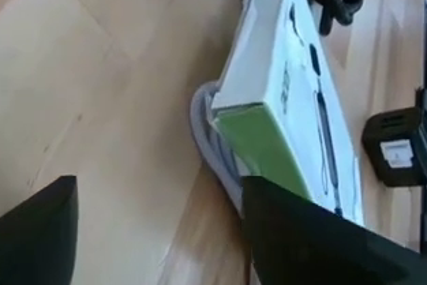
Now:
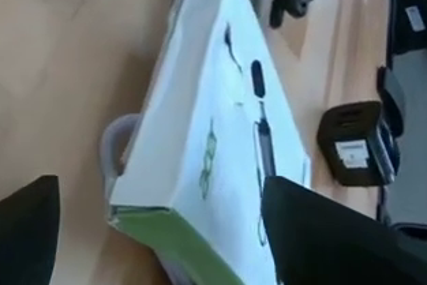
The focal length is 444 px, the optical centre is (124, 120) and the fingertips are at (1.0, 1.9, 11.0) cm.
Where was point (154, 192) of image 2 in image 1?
[249, 95]
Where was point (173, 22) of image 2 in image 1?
[247, 4]
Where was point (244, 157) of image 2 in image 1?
[307, 113]
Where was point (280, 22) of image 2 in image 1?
[329, 29]
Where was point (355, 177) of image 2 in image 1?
[399, 177]
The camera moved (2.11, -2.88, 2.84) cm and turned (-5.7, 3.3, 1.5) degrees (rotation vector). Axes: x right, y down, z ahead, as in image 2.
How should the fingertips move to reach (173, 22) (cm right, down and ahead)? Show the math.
Same point in image 1: (247, 4)
Lens distortion: small
Without the rotation = (247, 4) rotated by (5.7, -3.3, -1.5) degrees = (220, -46)
Parallax in y = -46 - 22 = -68 px
Pixels from centre = -46 - 120 = -166 px
Depth = (focal length * move down - pixels from centre * move ahead) / parallax = (444 * (-2.88) - (-166) * 2.84) / (-68) = (-1278.72 - (-471.44)) / (-68) = -807.28 / (-68) = 11.9 cm
Right of the camera = (x - centre x) * depth / focal length = (173 - 124) * 11.9 / 444 = 1.3 cm
Down from the camera = (y - centre y) * depth / focal length = (22 - 120) * 11.9 / 444 = -2.6 cm
From the fingertips = (right, down, depth) - fingertips = (1.3, -2.6, 11.9) - (1.0, 1.9, 11.0) = (0.3, -4.5, 0.9) cm
Between the fingers? no
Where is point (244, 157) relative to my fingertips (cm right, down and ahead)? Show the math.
Same point in image 1: (307, 113)
Lens distortion: small
Without the rotation = (307, 113) rotated by (5.7, -3.3, -1.5) degrees = (278, 65)
Parallax in y = 65 - 157 = -92 px
Pixels from centre = 65 - 120 = -55 px
Depth = (focal length * move down - pixels from centre * move ahead) / parallax = (444 * (-2.88) - (-55) * 2.84) / (-92) = (-1278.72 - (-156.2)) / (-92) = -1122.52 / (-92) = 12.2 cm
Right of the camera = (x - centre x) * depth / focal length = (244 - 124) * 12.2 / 444 = 3.3 cm
Down from the camera = (y - centre y) * depth / focal length = (157 - 120) * 12.2 / 444 = 1.0 cm
From the fingertips = (right, down, depth) - fingertips = (3.3, 1.0, 12.2) - (1.0, 1.9, 11.0) = (2.3, -0.9, 1.2) cm
Between the fingers? maybe
